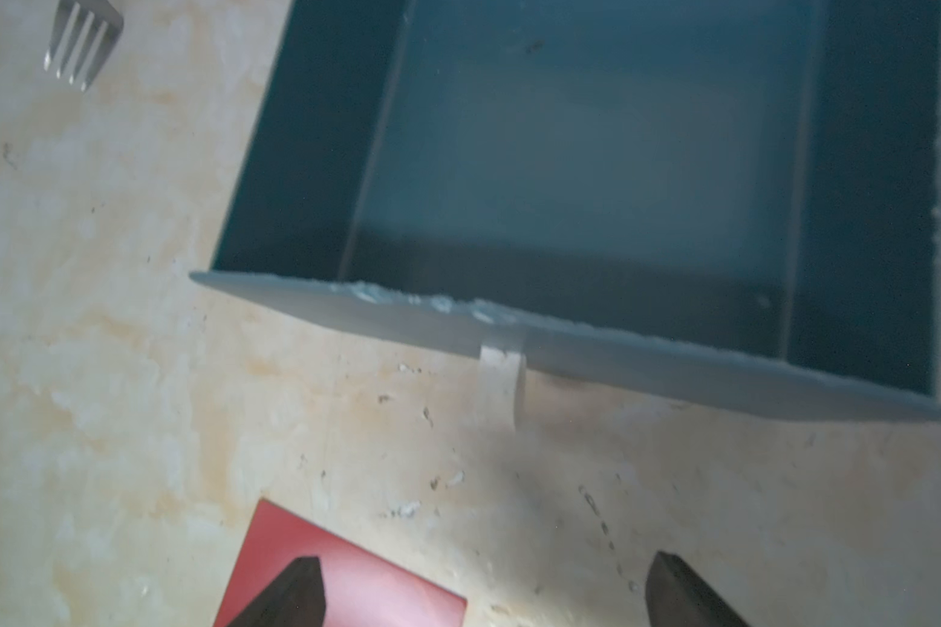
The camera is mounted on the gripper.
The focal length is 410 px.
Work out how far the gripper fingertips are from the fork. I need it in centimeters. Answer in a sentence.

The straight-line distance between the gripper tips and the fork is 38.3 cm.

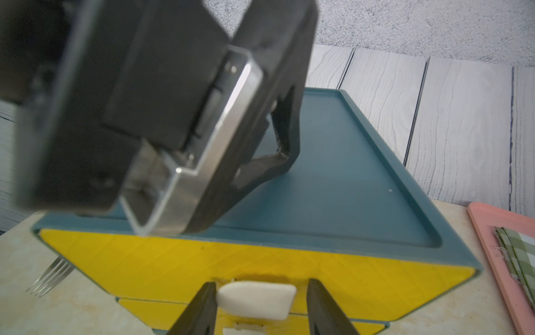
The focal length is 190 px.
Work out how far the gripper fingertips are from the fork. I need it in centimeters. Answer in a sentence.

The straight-line distance between the gripper tips and the fork is 34.7 cm.

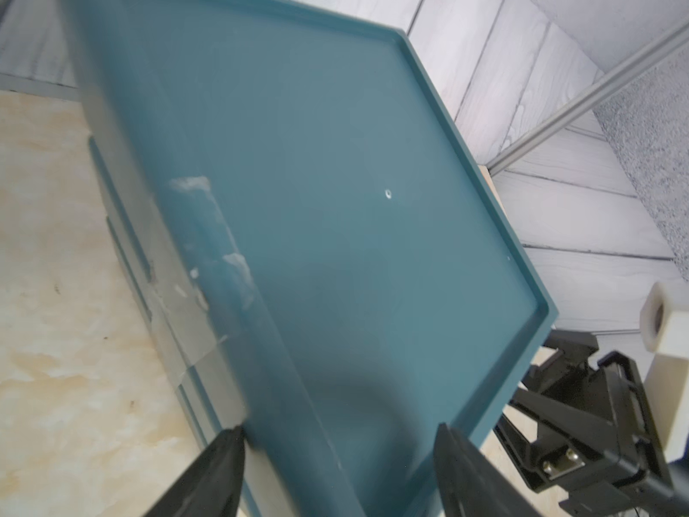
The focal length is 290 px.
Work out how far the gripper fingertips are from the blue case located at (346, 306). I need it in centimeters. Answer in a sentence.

The straight-line distance between the gripper tips and the blue case is 4.2 cm.

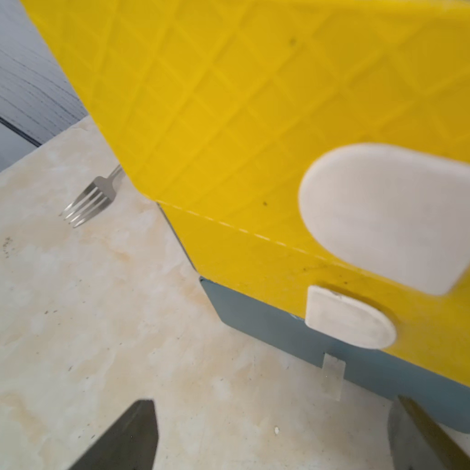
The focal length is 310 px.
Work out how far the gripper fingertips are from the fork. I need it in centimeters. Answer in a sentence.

The straight-line distance between the gripper tips and the fork is 31.1 cm.

